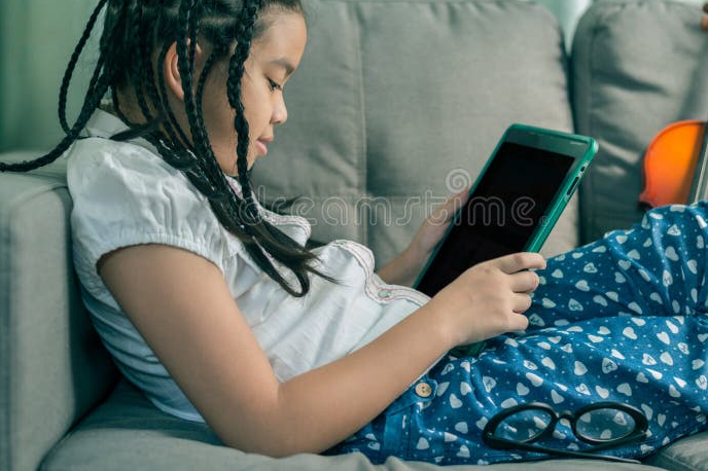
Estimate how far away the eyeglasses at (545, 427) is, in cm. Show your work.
Endpoints: (485, 425), (647, 435)
Actual size ≈ 15.0 cm
Size in the image = √((647 − 485)² + (435 − 425)²) = 162 px
Focal length ≈ 770 px
Distance from the camera = focal length × actual size ÷ size in the image = 770 × 15.0 ÷ 162 = 71.3 cm
